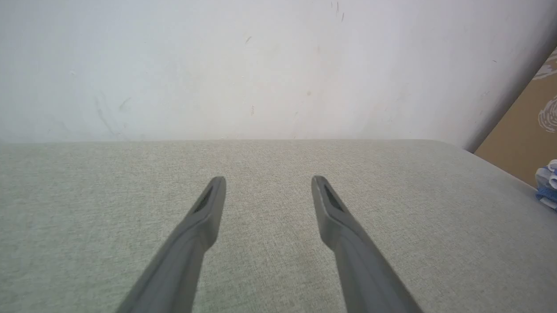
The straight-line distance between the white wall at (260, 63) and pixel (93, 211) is thirty-three centimetres.
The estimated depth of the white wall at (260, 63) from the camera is forty centimetres.
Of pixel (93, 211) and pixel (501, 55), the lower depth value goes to pixel (93, 211).
